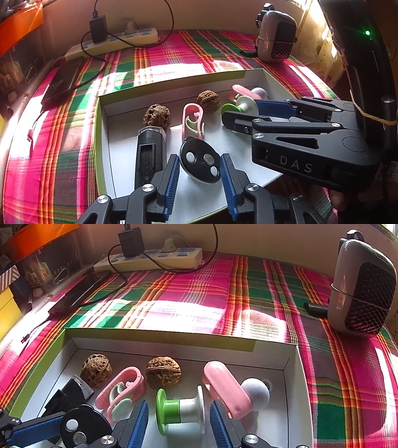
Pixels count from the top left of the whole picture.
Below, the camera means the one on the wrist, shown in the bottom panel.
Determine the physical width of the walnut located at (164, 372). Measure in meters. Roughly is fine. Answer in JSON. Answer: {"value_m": 0.03}
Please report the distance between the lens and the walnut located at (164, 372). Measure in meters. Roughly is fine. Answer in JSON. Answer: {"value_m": 0.14}
